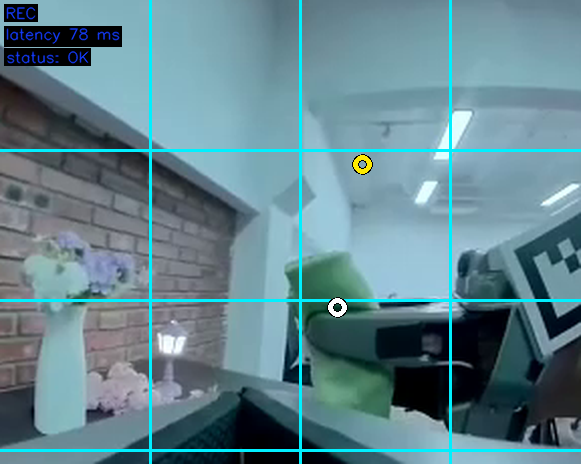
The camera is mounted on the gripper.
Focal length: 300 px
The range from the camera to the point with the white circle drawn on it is 21 centimeters.
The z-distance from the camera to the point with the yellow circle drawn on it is 457 centimeters.
